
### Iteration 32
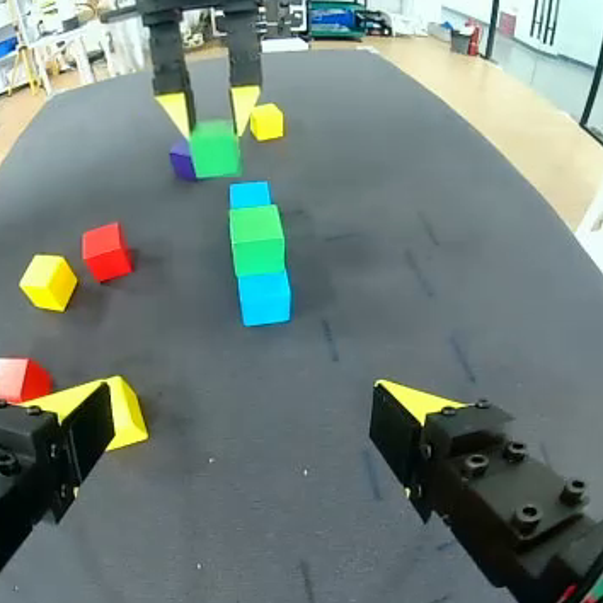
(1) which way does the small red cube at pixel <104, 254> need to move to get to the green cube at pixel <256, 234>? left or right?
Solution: Right

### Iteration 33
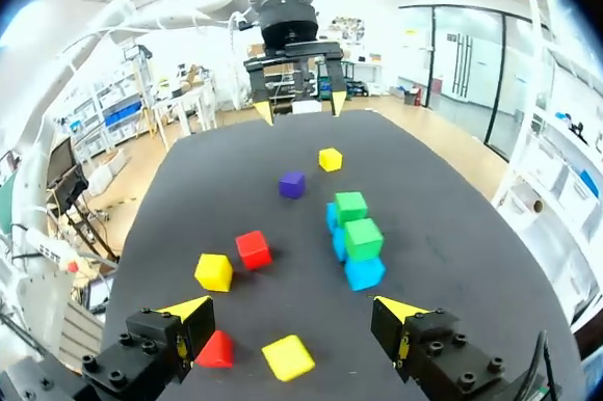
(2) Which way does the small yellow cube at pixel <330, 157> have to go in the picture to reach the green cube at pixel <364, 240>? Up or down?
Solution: Down
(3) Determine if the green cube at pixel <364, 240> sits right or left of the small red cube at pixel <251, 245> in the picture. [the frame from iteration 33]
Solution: Right
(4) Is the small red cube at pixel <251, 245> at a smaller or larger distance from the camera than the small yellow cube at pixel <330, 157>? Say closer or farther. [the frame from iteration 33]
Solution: Closer
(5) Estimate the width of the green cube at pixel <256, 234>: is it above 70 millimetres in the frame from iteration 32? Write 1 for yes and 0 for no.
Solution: 0
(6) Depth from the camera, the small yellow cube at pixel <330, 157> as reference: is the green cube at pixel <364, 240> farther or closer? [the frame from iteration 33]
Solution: Closer
